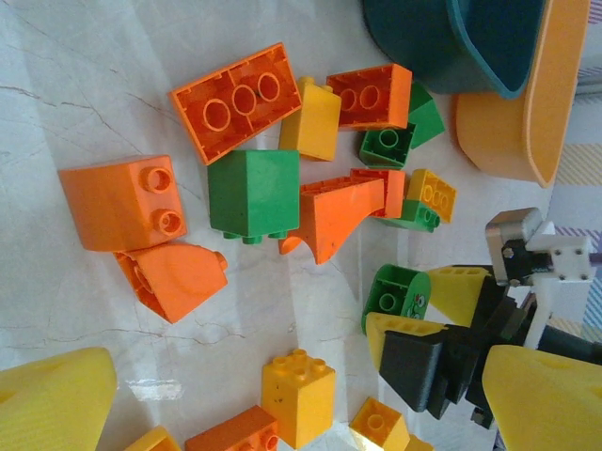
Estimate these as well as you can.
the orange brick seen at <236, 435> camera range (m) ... 0.198
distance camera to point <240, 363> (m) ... 0.210
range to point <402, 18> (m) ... 0.220
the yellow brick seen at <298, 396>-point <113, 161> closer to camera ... point <113, 161>
